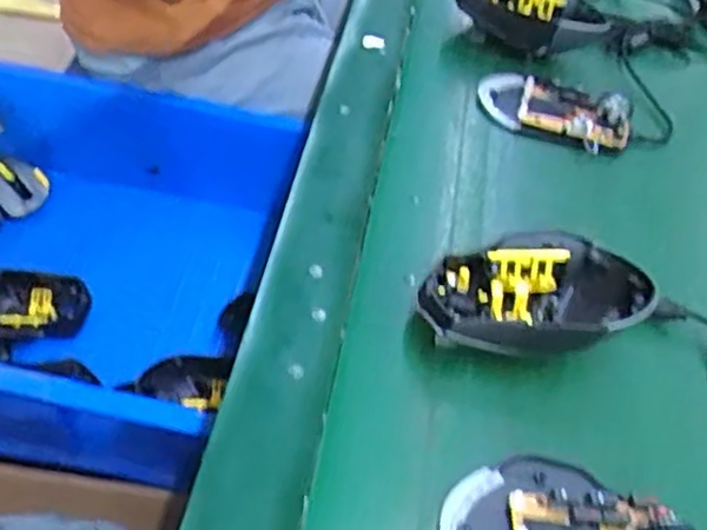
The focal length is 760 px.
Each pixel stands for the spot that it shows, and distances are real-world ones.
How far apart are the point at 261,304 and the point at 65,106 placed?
1.863ft

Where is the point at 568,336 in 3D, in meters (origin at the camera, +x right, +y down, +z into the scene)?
(0.108, 0.036, 0.379)

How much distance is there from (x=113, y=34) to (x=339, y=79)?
1.298 feet

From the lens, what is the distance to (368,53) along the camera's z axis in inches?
22.97

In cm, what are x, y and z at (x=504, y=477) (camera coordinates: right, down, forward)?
(7.2, 10.1, 35.9)

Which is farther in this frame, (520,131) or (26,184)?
(26,184)

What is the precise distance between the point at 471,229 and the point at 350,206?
0.250 ft

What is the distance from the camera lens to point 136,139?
34.57 inches

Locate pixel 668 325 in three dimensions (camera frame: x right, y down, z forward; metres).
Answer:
(0.178, 0.034, 0.427)

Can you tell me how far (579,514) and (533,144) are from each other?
0.277 metres

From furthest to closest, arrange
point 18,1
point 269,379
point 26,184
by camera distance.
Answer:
point 18,1, point 26,184, point 269,379

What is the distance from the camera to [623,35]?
62.0 centimetres

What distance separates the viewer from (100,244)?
95.7 centimetres

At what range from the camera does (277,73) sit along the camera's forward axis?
843 mm

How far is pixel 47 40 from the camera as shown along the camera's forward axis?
1.786m

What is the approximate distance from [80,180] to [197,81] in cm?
19.7

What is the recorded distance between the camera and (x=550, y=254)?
413 millimetres

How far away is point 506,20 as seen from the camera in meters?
0.596

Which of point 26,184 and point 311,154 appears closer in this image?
point 311,154

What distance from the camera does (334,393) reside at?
0.386 metres

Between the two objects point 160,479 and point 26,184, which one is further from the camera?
point 26,184

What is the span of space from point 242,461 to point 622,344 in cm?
22.0

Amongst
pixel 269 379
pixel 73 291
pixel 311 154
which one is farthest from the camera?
pixel 73 291
